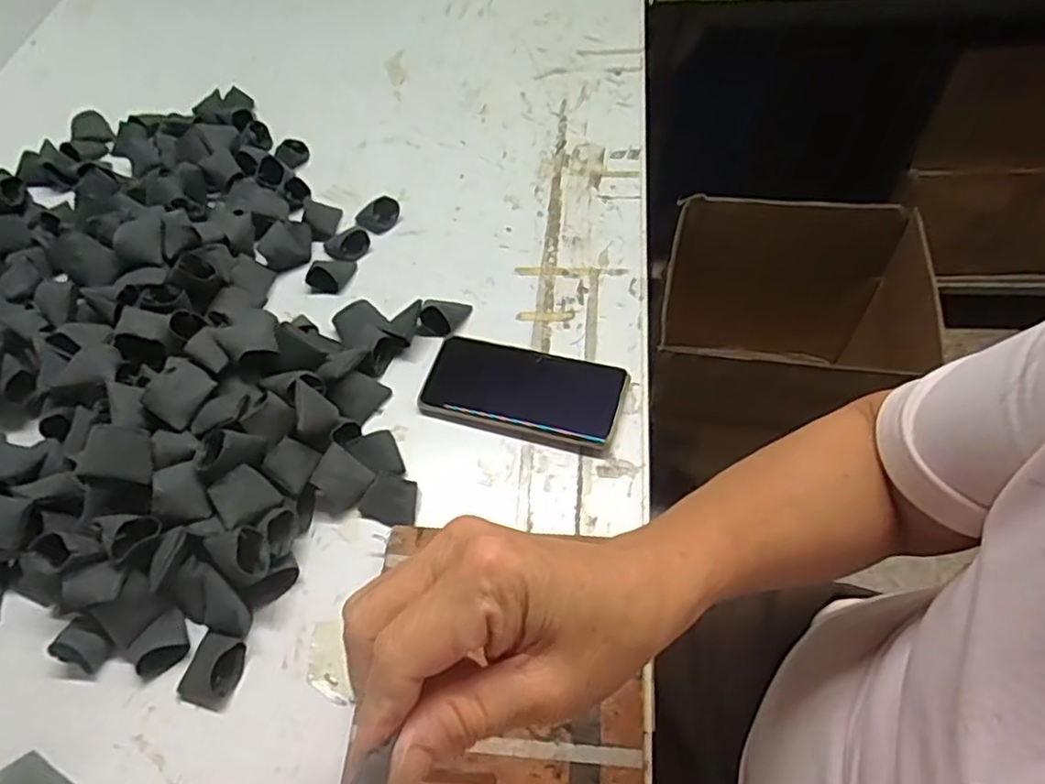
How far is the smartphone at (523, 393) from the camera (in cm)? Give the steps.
Edges: (427, 374), (618, 412)
Real span across the line of sight: about 15.6 cm
Span in the image = sqrt((618 - 427)^2 + (412 - 374)^2) = 195 px
Focal length: about 670 px
Distance from the camera = focal length * real span / span in the image = 670 * 15.6 / 195 = 53.6 cm
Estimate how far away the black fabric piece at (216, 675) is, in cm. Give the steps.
Edges: (232, 637), (198, 706)
Real span across the line of sight: about 5.1 cm
Span in the image = sqrt((232 - 198)^2 + (706 - 637)^2) = 77 px
Distance from the camera = focal length * real span / span in the image = 670 * 5.1 / 77 = 44.4 cm
